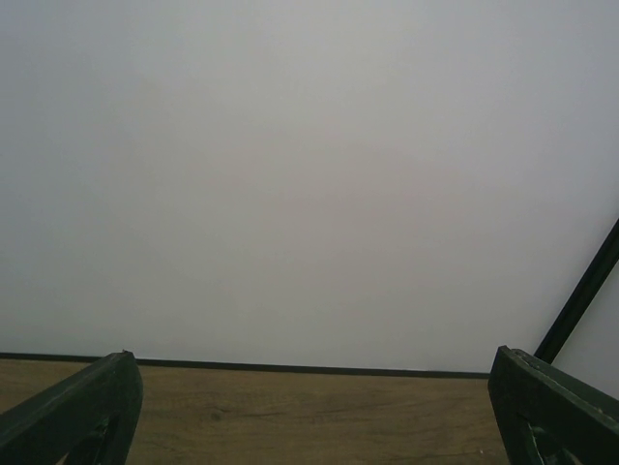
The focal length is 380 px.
What is the direct line distance between the spot at pixel (70, 144) and the spot at pixel (20, 248), in millimeters? Roughly is fine. Return JSON. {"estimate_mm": 156}
Along the viewing direction, how far away is the spot at pixel (455, 322), in millimeters? Roughly is fine. Return JSON. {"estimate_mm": 776}
Determine whether the spot at pixel (70, 144) or the spot at pixel (532, 307) is closer to the camera. Return JSON. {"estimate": "spot at pixel (70, 144)"}
the camera and the spot at pixel (331, 289) more than 340 mm apart? Return JSON. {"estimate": true}
How far into the scene is the spot at pixel (291, 44), counting from the camera, in millimeters? Roughly is fine. Return JSON. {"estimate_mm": 474}
